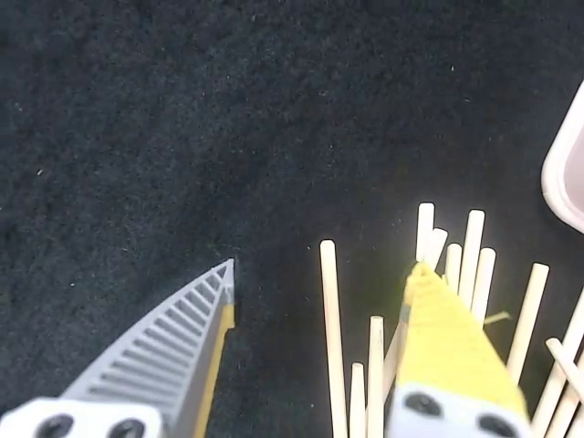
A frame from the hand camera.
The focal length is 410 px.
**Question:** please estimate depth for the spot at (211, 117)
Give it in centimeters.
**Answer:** 17.0

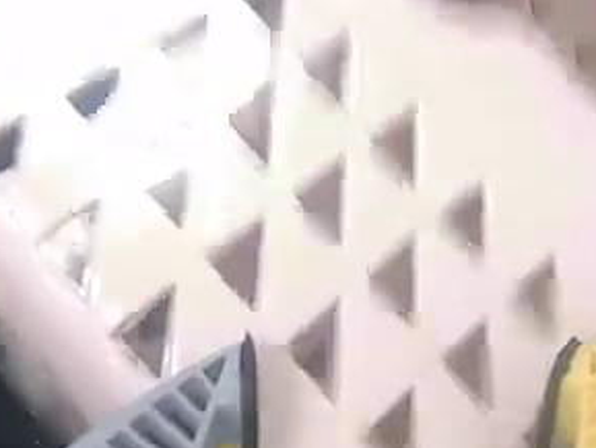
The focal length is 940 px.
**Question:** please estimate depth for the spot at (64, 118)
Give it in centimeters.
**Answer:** 14.0

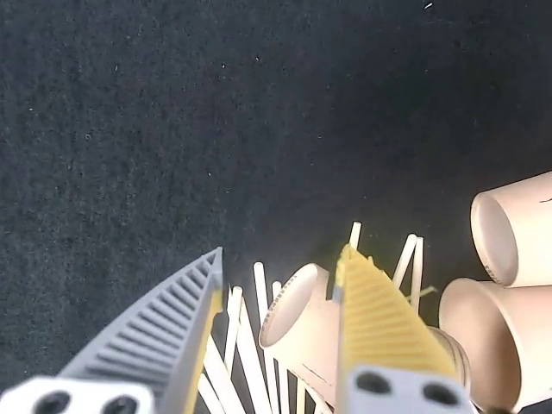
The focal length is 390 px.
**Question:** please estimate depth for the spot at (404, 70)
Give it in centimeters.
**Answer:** 20.9

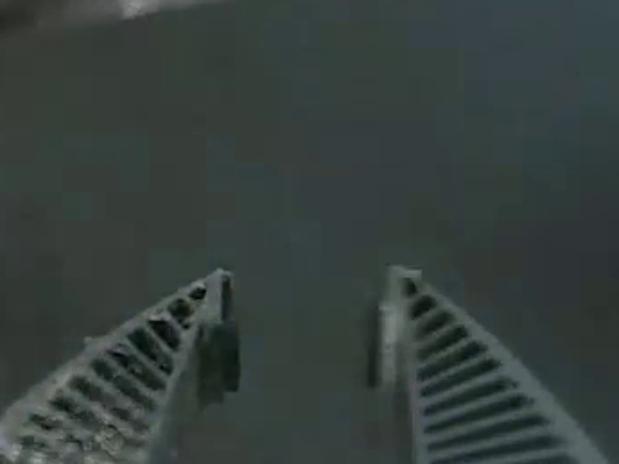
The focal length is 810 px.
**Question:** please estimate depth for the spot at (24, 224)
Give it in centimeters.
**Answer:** 35.8

